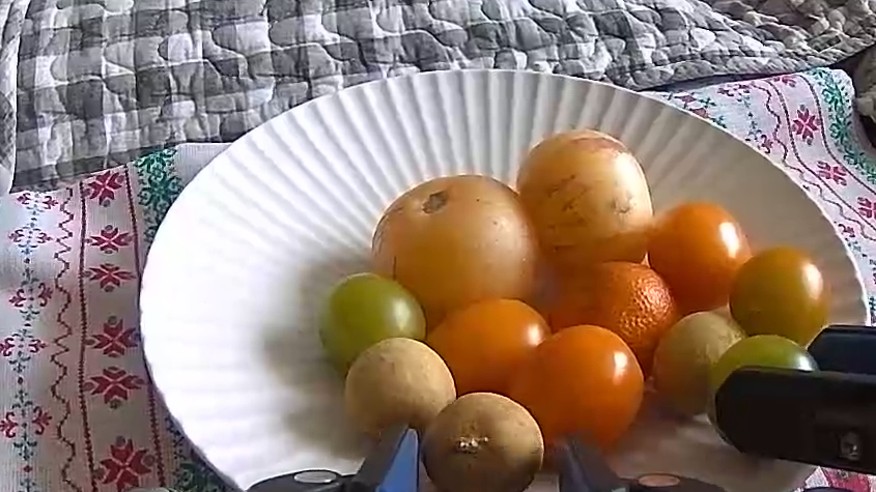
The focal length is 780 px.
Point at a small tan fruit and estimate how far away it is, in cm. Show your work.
Location: (397, 383)
Endpoints: (344, 390), (452, 380)
Size in pixels = sqrt((452 - 344)^2 + (390 - 380)^2) = 108 px
Real size: about 2.6 cm
Depth = focal length * real size / size in pixels = 780 * 2.6 / 108 = 18.8 cm
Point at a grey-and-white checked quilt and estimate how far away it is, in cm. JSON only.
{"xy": [46, 28], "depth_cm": 29.7}
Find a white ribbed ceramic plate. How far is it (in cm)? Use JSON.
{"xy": [277, 220], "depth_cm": 24.8}
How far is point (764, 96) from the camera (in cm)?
33.5
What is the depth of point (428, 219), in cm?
22.4
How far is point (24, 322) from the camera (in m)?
0.226
